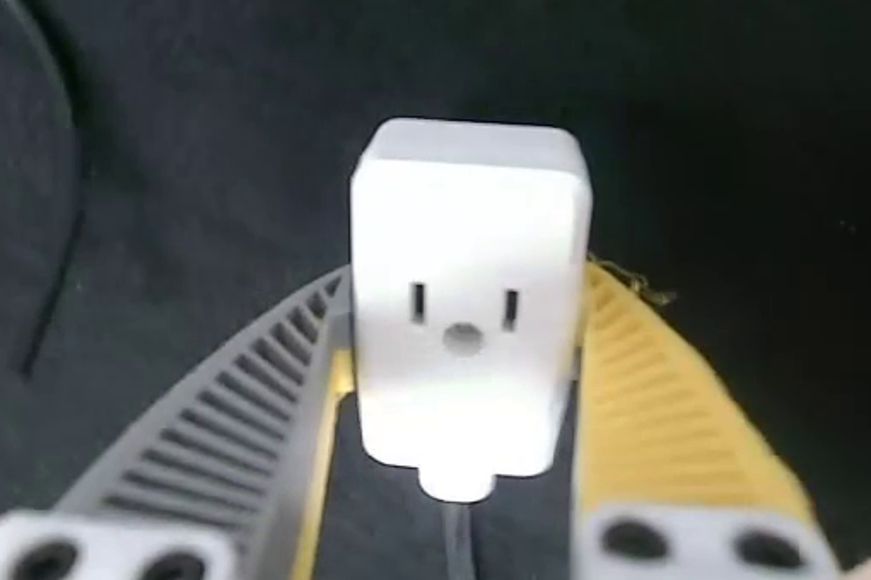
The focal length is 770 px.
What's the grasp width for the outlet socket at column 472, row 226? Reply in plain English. Just about 1.3 inches.
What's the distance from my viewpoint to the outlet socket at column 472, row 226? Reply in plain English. Approximately 4.1 inches.
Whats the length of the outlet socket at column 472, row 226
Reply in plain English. Around 2.3 inches, longest side.
